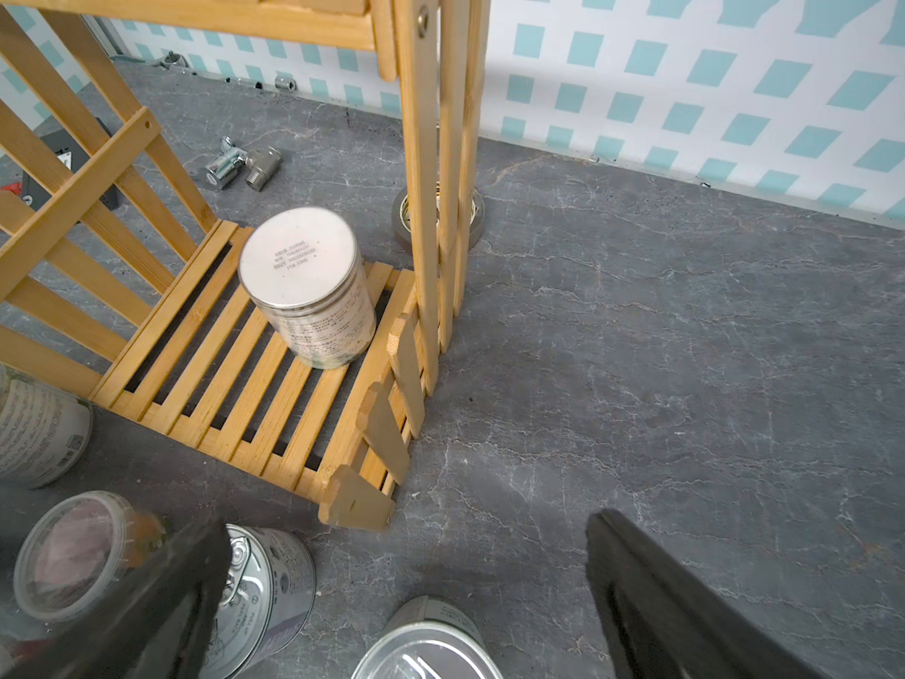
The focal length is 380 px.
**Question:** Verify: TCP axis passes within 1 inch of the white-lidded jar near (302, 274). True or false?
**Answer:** false

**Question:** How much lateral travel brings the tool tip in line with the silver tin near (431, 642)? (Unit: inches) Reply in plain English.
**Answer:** To line the gripper up with the silver tin near (431, 642), it needs to move 0.4 inches right.

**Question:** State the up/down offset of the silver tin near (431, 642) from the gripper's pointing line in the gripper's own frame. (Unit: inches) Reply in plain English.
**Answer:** The tool-frame vertical offset from the gripper line to the silver tin near (431, 642) comes out to 4.2 inches down.

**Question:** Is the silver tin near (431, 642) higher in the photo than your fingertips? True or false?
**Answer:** False.

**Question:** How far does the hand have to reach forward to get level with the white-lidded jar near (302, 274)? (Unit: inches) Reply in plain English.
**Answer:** For the fingertips to be even with the white-lidded jar near (302, 274), the arm must advance 7.5 inches.

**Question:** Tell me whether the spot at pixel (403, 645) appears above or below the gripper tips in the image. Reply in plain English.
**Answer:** In the image, the spot at pixel (403, 645) is below the gripper tips.

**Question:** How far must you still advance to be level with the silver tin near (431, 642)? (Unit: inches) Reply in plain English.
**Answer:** The approach-axis offset between the TCP and the silver tin near (431, 642) is 1.2 inches.

